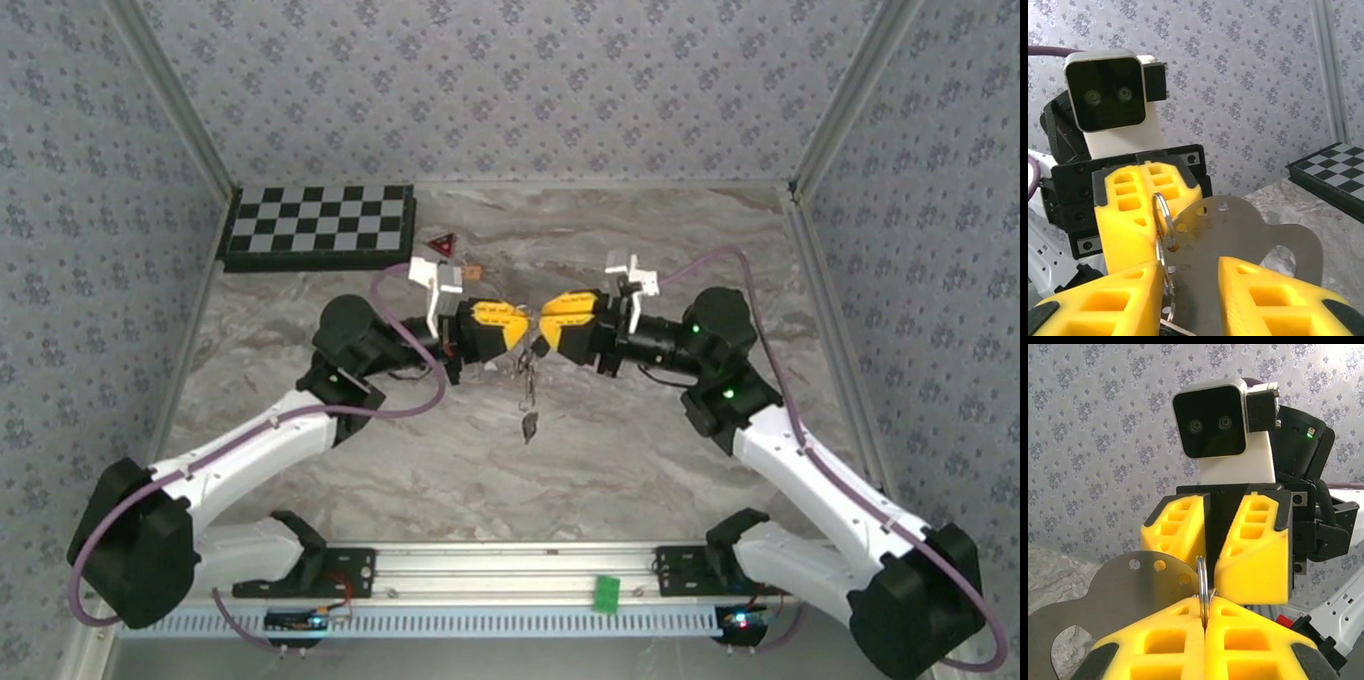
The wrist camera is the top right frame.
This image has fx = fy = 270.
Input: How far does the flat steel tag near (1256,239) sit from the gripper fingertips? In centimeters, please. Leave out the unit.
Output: 4
